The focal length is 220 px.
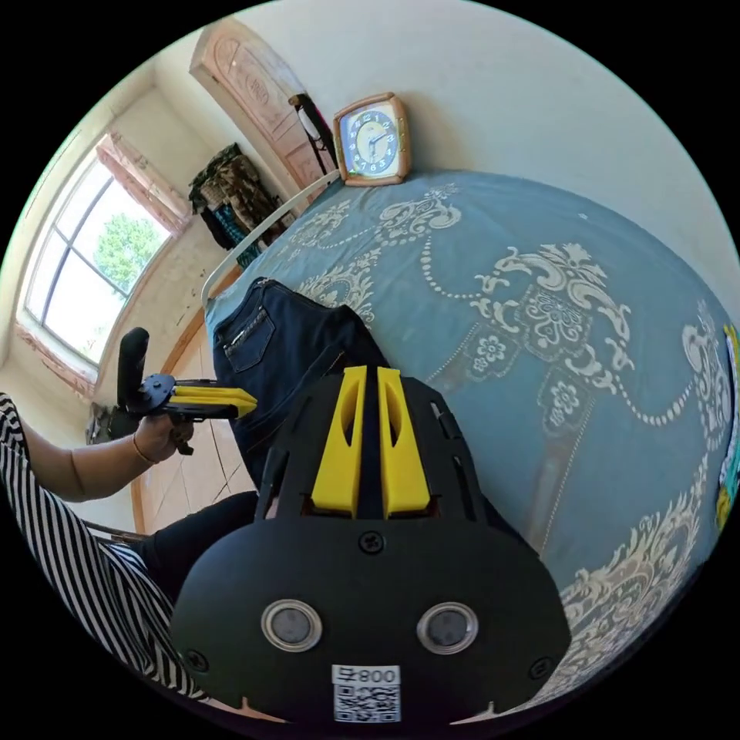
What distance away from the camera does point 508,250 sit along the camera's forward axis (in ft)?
0.945

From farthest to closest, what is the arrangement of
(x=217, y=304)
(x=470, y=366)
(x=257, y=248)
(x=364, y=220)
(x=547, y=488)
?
(x=257, y=248)
(x=217, y=304)
(x=364, y=220)
(x=470, y=366)
(x=547, y=488)

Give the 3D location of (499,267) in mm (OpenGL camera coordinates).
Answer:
(199, 170, -283)

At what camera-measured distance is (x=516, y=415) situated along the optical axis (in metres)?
0.202

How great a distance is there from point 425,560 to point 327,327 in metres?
0.325

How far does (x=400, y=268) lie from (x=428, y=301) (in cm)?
10.5

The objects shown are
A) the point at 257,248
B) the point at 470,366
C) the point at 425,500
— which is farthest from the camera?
the point at 257,248

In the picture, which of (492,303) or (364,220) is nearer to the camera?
(492,303)

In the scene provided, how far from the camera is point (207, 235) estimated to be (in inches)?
65.35

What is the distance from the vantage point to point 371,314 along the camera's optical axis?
0.343m

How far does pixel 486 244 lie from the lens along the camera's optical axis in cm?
31.0

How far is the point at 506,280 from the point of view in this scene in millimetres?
270

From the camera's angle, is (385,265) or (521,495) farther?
(385,265)

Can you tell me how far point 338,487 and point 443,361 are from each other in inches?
9.03

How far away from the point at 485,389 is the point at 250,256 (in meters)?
2.418

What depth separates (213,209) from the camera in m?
1.271

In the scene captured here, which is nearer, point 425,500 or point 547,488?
point 425,500

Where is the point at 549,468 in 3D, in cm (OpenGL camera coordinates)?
(18.0, -9.4, -16.5)

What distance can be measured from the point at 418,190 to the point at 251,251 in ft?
6.305

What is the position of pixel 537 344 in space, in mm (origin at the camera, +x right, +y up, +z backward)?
(201, 37, -219)

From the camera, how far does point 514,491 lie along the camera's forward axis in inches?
6.79

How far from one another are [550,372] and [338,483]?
0.848ft

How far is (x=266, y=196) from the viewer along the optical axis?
130.9 centimetres
